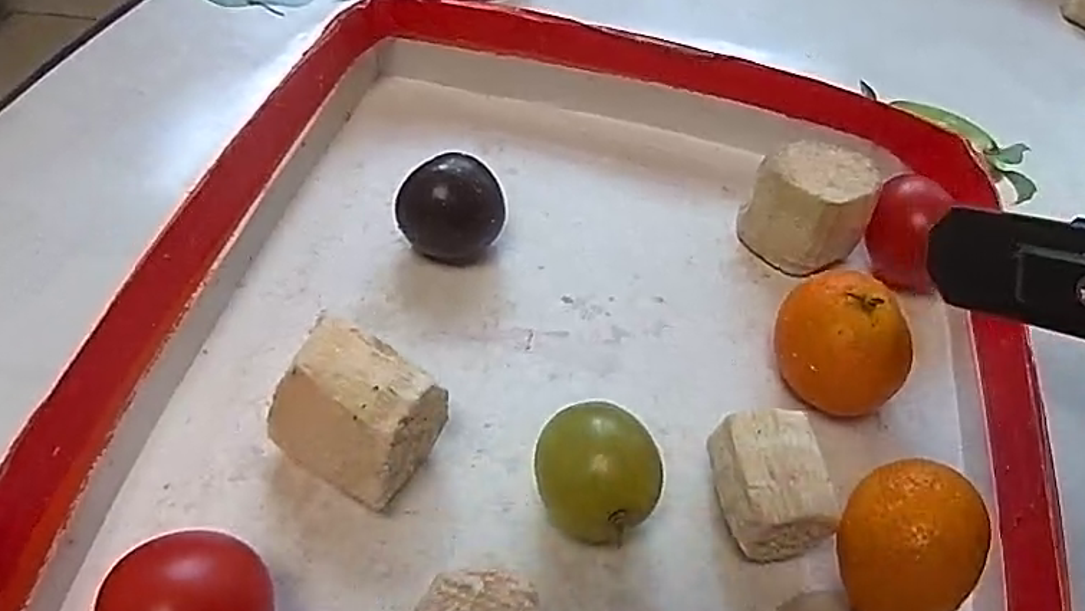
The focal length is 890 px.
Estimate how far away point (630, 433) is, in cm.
17.7
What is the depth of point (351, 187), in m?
0.247
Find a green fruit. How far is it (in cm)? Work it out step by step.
Pixel: (591, 460)
Opposite edges: (576, 404), (621, 539)
Span in the image = √((621 − 576)² + (539 − 404)²) = 142 px
True span ≈ 2.9 cm
Depth = focal length × true span ÷ span in the image = 890 × 2.9 ÷ 142 = 18.2 cm
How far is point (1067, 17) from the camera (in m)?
0.420
